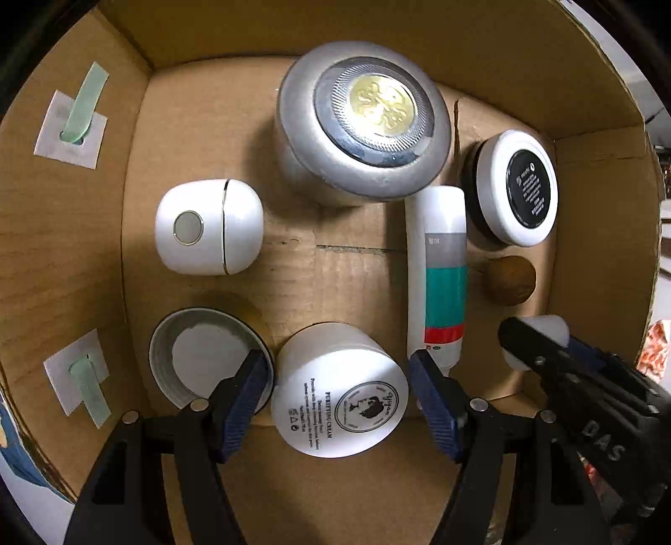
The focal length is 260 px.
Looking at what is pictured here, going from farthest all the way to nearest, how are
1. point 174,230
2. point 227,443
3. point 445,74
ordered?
point 445,74, point 174,230, point 227,443

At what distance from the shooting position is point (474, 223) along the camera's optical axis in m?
0.142

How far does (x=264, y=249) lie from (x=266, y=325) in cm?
4.1

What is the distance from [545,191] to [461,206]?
0.252 ft

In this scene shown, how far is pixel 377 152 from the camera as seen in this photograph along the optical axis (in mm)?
81

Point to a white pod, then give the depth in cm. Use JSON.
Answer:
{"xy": [210, 227], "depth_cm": 9.8}

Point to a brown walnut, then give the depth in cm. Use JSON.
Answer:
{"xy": [510, 281], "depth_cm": 12.8}

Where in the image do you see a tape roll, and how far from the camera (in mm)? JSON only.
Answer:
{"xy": [206, 356], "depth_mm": 110}

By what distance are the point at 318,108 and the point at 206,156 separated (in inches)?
3.09

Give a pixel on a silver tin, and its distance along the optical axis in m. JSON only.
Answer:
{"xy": [361, 122], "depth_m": 0.077}

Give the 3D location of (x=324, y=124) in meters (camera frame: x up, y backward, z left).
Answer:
(0.054, -0.076, 0.004)

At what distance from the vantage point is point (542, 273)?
0.162 m

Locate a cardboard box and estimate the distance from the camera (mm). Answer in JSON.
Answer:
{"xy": [201, 118], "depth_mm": 109}

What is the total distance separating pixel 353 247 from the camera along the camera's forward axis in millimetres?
139

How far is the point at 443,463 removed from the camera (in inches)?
4.63

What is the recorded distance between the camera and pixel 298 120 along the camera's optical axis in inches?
2.92

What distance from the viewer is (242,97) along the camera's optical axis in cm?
11.1

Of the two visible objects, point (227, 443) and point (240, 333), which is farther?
point (240, 333)

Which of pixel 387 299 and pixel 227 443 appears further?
pixel 387 299

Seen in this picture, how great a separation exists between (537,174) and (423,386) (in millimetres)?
143

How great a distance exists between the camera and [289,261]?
135mm

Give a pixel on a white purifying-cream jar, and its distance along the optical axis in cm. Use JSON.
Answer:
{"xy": [340, 394], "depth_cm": 9.8}

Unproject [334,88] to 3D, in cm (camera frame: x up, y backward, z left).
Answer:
(6.9, -7.1, 0.1)
